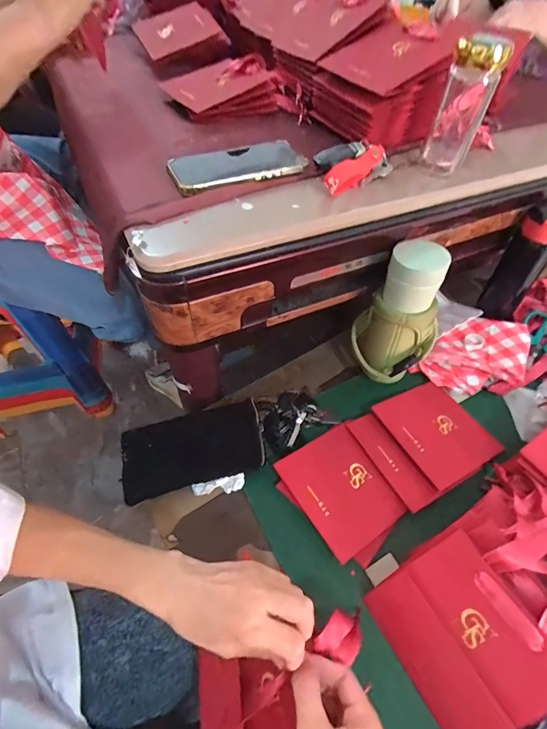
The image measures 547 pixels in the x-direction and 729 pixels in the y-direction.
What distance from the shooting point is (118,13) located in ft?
2.550

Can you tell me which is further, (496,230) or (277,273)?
(496,230)

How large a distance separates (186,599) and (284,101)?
0.657m

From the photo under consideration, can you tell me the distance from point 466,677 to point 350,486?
204 millimetres

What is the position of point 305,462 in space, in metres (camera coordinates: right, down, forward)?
(0.044, 0.132, 0.480)

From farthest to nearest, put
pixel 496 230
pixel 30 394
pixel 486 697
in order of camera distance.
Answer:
pixel 30 394, pixel 496 230, pixel 486 697

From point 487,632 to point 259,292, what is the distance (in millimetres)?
406

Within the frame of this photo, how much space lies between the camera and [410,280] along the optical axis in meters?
0.441

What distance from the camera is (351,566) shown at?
0.419 metres

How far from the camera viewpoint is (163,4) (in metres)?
0.692

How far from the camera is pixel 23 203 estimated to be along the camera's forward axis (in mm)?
614

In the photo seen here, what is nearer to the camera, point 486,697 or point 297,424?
point 486,697

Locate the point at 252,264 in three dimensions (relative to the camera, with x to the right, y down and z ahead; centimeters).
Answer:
(-2.3, -10.7, 38.0)

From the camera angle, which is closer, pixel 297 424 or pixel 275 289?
pixel 275 289

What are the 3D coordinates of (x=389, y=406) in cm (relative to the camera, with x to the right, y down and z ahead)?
(17.1, 6.2, 52.6)

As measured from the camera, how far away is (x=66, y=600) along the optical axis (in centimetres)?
44.7

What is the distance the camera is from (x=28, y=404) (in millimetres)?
963

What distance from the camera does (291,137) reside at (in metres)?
0.543

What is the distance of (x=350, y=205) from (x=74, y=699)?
0.652m

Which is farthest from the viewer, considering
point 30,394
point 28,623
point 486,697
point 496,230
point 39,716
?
point 30,394

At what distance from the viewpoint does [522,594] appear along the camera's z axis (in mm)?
321

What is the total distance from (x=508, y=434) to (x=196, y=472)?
1.497 feet

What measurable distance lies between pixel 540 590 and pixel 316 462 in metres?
0.253
